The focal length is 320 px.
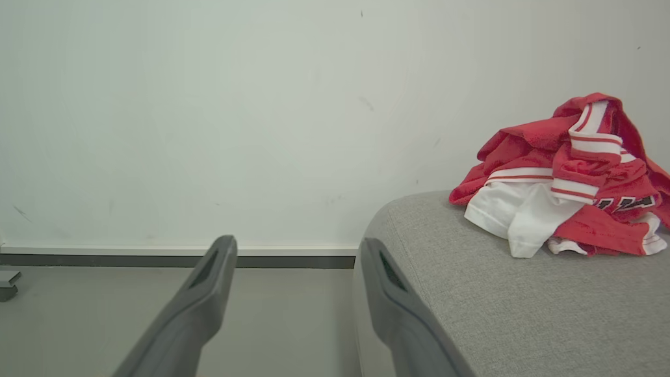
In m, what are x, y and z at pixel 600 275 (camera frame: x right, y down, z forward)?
(0.246, 0.081, 0.301)

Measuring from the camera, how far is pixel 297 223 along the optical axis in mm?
812

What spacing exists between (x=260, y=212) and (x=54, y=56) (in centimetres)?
55.0

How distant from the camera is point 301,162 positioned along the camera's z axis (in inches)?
29.34

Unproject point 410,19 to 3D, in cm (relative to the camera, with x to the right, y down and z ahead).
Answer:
(13.9, -31.7, 64.5)

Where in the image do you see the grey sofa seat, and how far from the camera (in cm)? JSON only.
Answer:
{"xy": [538, 344], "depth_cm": 24.7}

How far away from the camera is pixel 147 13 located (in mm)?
607

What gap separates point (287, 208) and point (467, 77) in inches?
19.02

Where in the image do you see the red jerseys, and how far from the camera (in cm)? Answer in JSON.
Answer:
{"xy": [576, 175], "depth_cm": 30.7}

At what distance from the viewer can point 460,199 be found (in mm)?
438

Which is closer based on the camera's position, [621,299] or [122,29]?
[621,299]

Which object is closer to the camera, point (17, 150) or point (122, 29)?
point (122, 29)

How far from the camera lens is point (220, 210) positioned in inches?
30.86

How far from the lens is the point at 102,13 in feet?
1.963

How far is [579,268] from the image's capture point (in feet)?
1.021

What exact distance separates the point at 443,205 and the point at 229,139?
1.597ft

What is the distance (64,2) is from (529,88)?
0.945m

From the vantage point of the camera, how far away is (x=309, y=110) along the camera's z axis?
70.0 cm

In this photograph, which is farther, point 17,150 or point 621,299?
point 17,150
